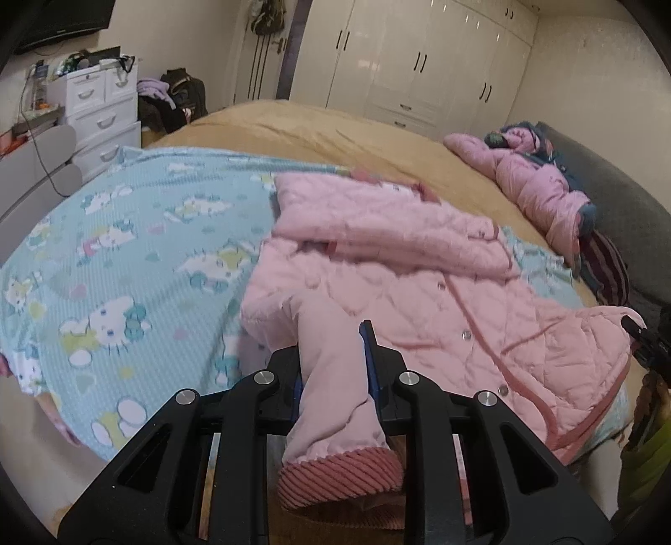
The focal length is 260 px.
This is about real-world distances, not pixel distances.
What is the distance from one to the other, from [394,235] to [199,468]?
1.147ft

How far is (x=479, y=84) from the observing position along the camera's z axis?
1.911m

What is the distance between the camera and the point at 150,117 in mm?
1058

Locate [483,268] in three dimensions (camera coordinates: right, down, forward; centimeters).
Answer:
(26.4, 0.2, 40.7)

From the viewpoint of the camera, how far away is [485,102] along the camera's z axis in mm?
2032

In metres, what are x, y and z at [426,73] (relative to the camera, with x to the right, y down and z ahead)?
(0.924, -1.959, 1.943)

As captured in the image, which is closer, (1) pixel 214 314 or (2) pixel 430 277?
(1) pixel 214 314

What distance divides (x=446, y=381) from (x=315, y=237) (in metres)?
0.246

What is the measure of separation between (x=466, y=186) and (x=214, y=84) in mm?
2968

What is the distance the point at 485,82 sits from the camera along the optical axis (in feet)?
6.163

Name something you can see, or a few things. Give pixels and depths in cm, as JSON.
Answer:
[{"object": "blue printed blanket", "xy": [126, 260], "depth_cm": 27.7}]

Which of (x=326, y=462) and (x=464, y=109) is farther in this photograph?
(x=464, y=109)

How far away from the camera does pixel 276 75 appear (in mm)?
2206

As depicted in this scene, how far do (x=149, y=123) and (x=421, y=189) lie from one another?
1.577 meters

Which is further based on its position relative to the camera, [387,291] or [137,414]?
[387,291]

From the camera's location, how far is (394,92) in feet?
7.002

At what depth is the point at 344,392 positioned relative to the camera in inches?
2.81

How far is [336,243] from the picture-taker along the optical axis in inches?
14.14
